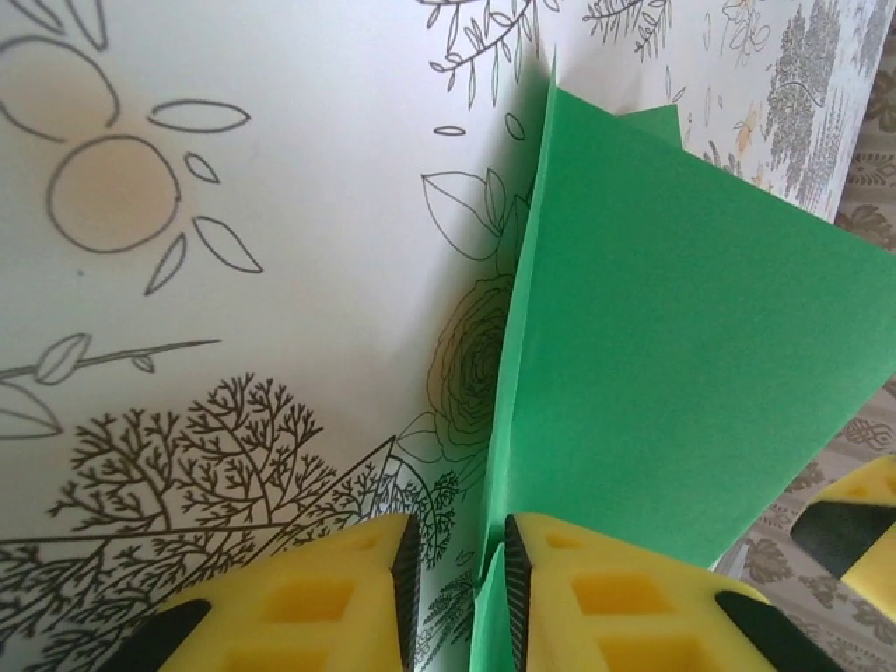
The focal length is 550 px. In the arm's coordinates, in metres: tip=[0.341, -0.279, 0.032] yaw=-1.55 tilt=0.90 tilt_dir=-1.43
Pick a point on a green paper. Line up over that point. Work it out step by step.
Green paper: pixel (672, 364)
Where the gripper would land: (393, 498)
Gap right in the image: about 0.045 m
Gap up in the image: about 0.021 m
Image right, in the arm's axes = (cos(yaw), sin(yaw)) = (cos(-1.55), sin(-1.55)) = (0.021, -1.000)
Image up, in the arm's axes = (-sin(yaw), cos(yaw)) = (1.000, 0.021)
Move = gap right * image right + gap up * image up = 0.045 * (0.021, -1.000) + 0.021 * (1.000, 0.021) = (0.022, -0.045) m
Goal = tip + move = (0.341, -0.279) + (0.022, -0.045) = (0.363, -0.324) m
Distance to move = sqrt(0.022^2 + (-0.045)^2) = 0.050 m
Already lined up (within 0.02 m)? 0.050 >= 0.02, so no
